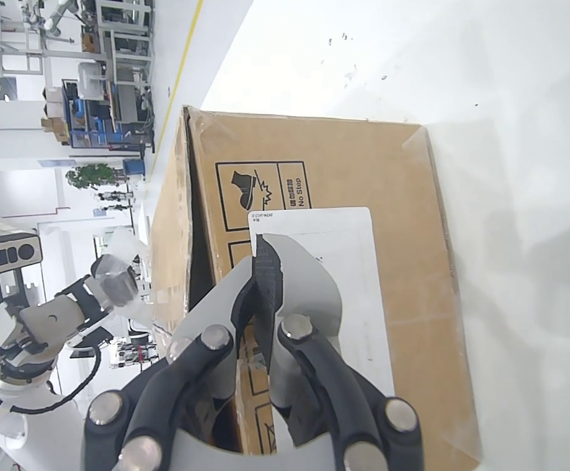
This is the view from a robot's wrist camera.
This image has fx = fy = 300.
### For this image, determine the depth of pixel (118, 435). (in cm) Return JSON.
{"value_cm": 5.6}

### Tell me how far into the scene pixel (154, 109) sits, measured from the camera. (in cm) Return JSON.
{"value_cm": 453.5}

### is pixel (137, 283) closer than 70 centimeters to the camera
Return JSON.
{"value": true}

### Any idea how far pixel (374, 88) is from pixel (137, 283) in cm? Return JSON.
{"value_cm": 28.9}

